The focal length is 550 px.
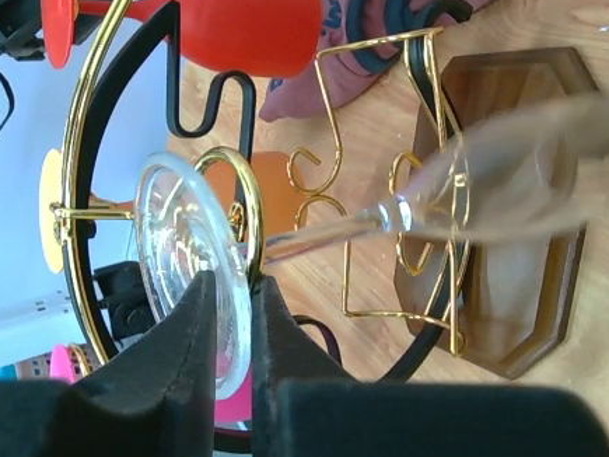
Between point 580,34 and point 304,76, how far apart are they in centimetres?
23.6

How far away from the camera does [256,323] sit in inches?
4.25

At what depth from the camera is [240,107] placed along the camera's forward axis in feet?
2.220

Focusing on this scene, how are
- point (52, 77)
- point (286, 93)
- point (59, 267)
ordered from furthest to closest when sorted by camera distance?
point (52, 77)
point (286, 93)
point (59, 267)

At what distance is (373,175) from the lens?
1.608 feet

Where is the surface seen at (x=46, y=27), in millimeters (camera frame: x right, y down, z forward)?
(-157, -122, 316)

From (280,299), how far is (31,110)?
30.70 inches

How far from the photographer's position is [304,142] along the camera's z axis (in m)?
0.569

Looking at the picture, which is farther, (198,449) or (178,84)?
(178,84)

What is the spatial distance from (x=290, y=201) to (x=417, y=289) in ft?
0.398

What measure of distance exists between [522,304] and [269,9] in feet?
0.815

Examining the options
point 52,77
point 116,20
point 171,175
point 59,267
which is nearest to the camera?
point 171,175

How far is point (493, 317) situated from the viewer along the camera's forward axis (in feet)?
1.233

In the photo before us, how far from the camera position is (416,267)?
433 millimetres

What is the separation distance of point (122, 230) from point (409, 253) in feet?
2.124

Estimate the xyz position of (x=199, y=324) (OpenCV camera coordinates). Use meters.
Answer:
(-0.020, 0.018, 0.103)

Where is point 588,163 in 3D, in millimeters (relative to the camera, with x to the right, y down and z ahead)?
(161, -37, 321)

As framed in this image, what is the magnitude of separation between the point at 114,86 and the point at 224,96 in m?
0.498

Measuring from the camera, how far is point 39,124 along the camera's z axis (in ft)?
2.571

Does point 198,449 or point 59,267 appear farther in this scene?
point 59,267

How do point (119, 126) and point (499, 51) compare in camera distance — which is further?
point (119, 126)

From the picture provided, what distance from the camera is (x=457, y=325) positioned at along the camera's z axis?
0.390 meters

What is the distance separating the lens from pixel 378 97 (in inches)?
19.16
